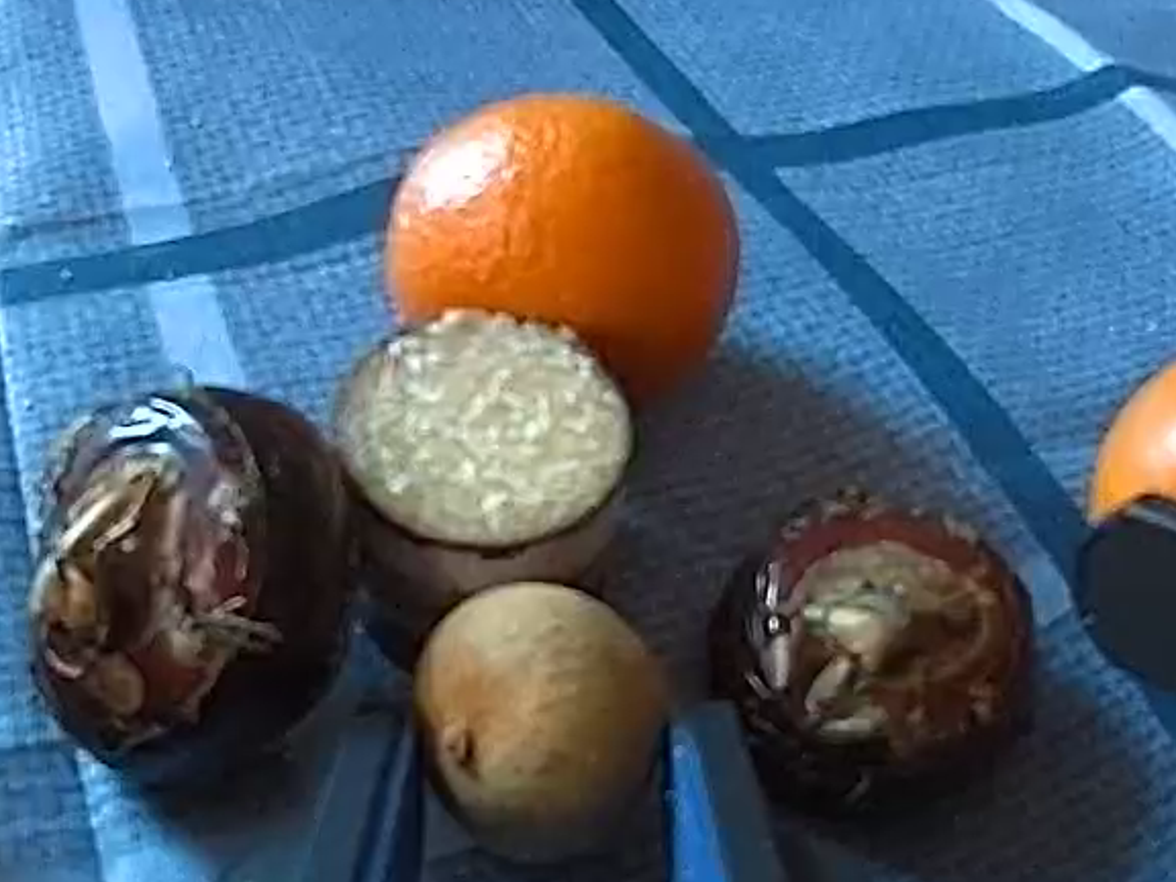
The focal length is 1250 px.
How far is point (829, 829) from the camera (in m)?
0.137
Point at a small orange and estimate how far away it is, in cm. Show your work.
Pixel: (570, 215)
Endpoints: (404, 176), (733, 288)
Apparent span = √((733 - 404)² + (288 - 176)²) = 348 px
Physical span ≈ 4.5 cm
Depth = focal length × physical span / apparent span = 1250 × 4.5 / 348 = 16.2 cm
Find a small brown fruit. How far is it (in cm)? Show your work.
Pixel: (535, 684)
Endpoints: (507, 586), (585, 850)
Apparent span = √((585 - 507)² + (850 - 586)²) = 275 px
Physical span ≈ 2.7 cm
Depth = focal length × physical span / apparent span = 1250 × 2.7 / 275 = 12.3 cm
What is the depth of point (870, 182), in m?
0.228
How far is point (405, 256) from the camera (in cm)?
15.6
